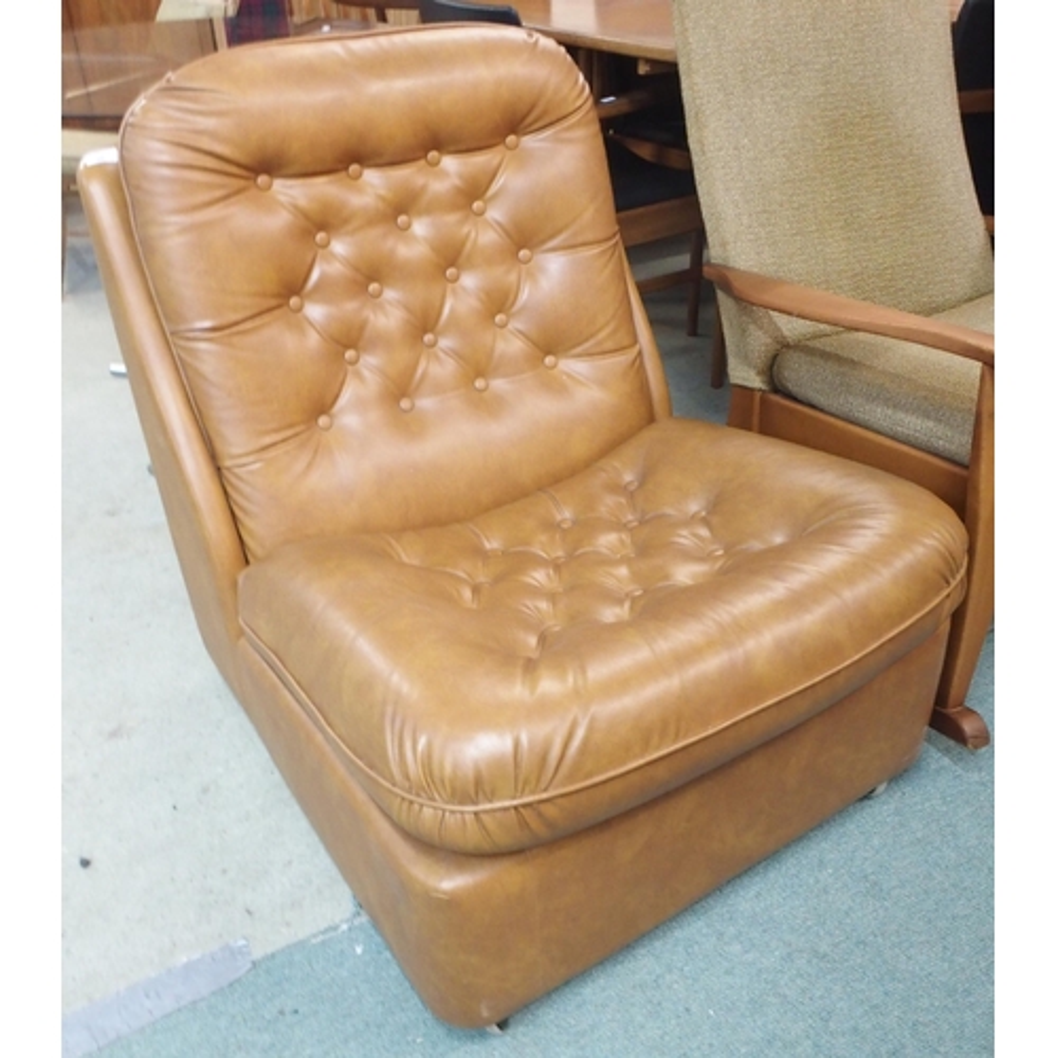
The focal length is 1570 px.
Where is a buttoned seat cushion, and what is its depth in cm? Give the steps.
Position in the image: (602, 629)
Opposite edges: (297, 699), (963, 540)
Size in pixels = sqrt((963 - 297)^2 + (699 - 540)^2) = 685 px
Actual size ≈ 63.3 cm
Depth = focal length * actual size / size in pixels = 1570 * 63.3 / 685 = 145.1 cm
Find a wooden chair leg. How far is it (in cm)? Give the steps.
Position in the image: (976, 585)
Opposite edges: (959, 741), (989, 373)
Size in pixels = sqrt((989 - 959)^2 + (741 - 373)^2) = 369 px
Actual size ≈ 39.7 cm
Depth = focal length * actual size / size in pixels = 1570 * 39.7 / 369 = 168.9 cm
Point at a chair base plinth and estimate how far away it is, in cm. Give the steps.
Position in the image: (610, 862)
Opposite edges: (356, 894), (915, 754)
Size in pixels = sqrt((915 - 356)^2 + (894 - 754)^2) = 576 px
Actual size ≈ 53.3 cm
Depth = focal length * actual size / size in pixels = 1570 * 53.3 / 576 = 145.3 cm
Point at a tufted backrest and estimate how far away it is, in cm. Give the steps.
Position in the image: (388, 276)
Opposite edges: (214, 56), (549, 483)
Size in pixels = sqrt((549 - 214)^2 + (483 - 56)^2) = 543 px
Actual size ≈ 57.9 cm
Depth = focal length * actual size / size in pixels = 1570 * 57.9 / 543 = 167.4 cm
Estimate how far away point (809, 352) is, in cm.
186.2
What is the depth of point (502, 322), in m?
1.770
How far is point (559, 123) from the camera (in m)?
1.747
